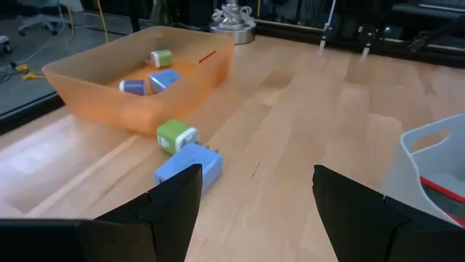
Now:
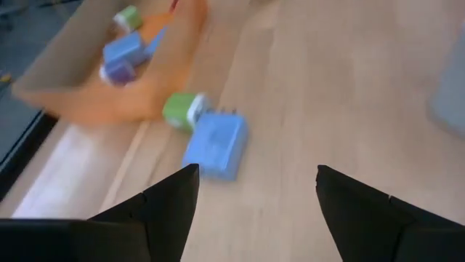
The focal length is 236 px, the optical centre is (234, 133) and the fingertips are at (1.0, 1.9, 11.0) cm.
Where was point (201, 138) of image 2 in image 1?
[178, 161]
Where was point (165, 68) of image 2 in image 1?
[173, 98]
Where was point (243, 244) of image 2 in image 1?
out of view
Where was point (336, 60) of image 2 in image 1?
[313, 144]
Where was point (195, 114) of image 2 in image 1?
[183, 141]
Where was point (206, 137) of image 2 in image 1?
[183, 161]
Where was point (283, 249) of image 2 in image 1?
out of view
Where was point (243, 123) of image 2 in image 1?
[220, 160]
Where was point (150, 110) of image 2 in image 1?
[147, 124]
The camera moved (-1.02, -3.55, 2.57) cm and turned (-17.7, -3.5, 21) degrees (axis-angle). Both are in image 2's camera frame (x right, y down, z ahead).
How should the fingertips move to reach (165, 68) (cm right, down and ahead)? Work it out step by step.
Match in image 1: (173, 98)
Lens distortion: small
Without the rotation = (173, 98) rotated by (17.7, 3.5, -21) degrees = (161, 45)
Disparity in y = 45 - 68 = -23 px
Pixels from centre = 45 - 133 = -88 px
Depth = (focal length * move down - pixels from centre * move ahead) / disparity = (236 * (-3.55) - (-88) * 2.57) / (-23) = (-837.8 - (-226.16)) / (-23) = -611.64 / (-23) = 26.6 cm
Right of the camera = (x - centre x) * depth / focal length = (165 - 234) * 26.6 / 236 = -7.8 cm
Down from the camera = (y - centre y) * depth / focal length = (68 - 133) * 26.6 / 236 = -7.3 cm
From the fingertips = (right, down, depth) - fingertips = (-7.8, -7.3, 26.6) - (1.0, 1.9, 11.0) = (-8.8, -9.2, 15.6) cm
Is that point where the fingertips would close? no
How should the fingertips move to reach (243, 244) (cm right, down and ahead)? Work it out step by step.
Match in image 1: out of view, so can't triangulate
Estimated depth ~ 18.5 cm
Right of the camera = (x - centre x) * depth / focal length = (243 - 234) * 18.5 / 236 = 0.7 cm
Down from the camera = (y - centre y) * depth / focal length = (244 - 133) * 18.5 / 236 = 8.7 cm
From the fingertips = (right, down, depth) - fingertips = (0.7, 8.7, 18.5) - (1.0, 1.9, 11.0) = (-0.3, 6.8, 7.5) cm
Is that point where the fingertips would close? no
